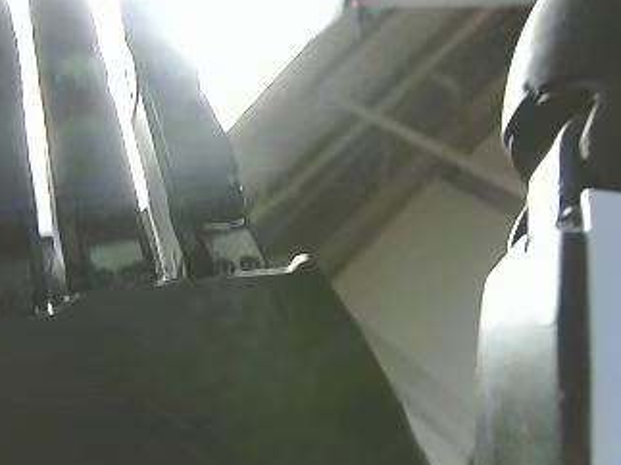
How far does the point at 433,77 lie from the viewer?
2.932m

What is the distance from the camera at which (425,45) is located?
9.604 ft

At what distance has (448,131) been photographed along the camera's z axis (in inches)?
115.15

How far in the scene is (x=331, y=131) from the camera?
2.857 m

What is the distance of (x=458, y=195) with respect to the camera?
2886mm

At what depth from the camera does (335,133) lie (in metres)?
2.861

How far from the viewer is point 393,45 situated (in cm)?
289.4

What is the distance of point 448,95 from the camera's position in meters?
2.940
